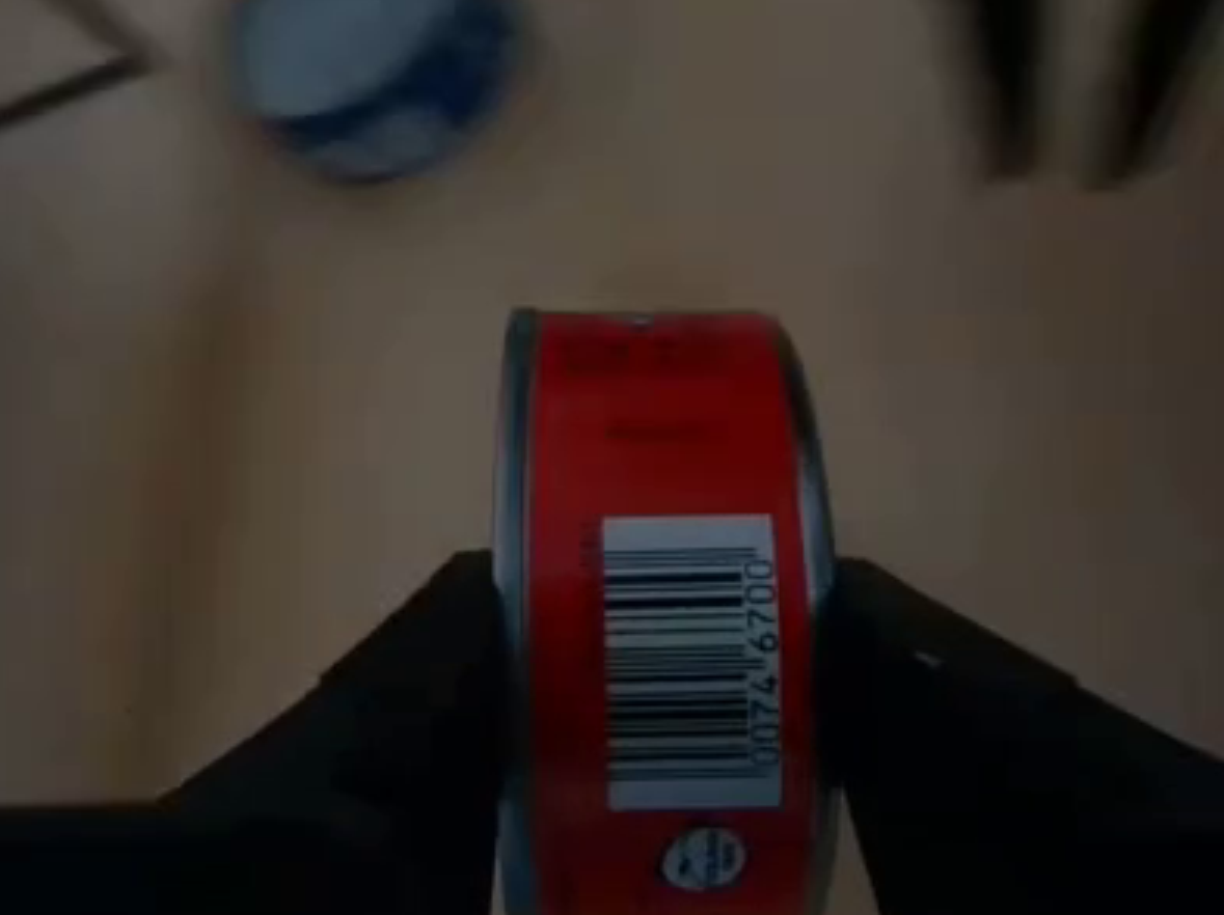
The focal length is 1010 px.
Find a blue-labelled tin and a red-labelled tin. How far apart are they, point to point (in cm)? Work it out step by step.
Blue-labelled tin: at (375, 35), depth ≈ 26.7 cm
Red-labelled tin: at (664, 549), depth ≈ 9.2 cm
Gap across the image ≈ 13.2 cm
Depth gap = 26.7 - 9.2 = 17.5 cm
Distance = sqrt(gap across the image^2 + depth gap^2) = sqrt(13.2^2 + 17.5^2) = 21.9 cm
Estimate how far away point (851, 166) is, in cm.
23.0
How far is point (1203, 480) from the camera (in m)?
0.18
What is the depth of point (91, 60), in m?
0.38
